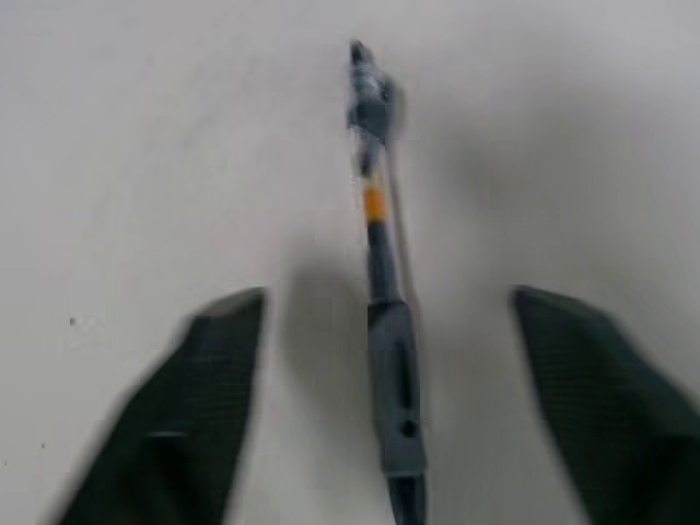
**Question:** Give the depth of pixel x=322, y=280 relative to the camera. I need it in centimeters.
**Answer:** Its depth is about 12.3 cm.

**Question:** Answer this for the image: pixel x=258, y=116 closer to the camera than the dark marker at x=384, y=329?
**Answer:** No.

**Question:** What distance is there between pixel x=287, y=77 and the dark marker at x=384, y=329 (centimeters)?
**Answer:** They're about 9.8 cm apart.

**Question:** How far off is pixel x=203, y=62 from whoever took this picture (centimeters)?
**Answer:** Pixel x=203, y=62 sits about 15.5 cm away.

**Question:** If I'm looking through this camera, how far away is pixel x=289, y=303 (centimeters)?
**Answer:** Looks like 12.1 cm.

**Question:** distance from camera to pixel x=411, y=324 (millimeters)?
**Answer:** Around 107 mm.

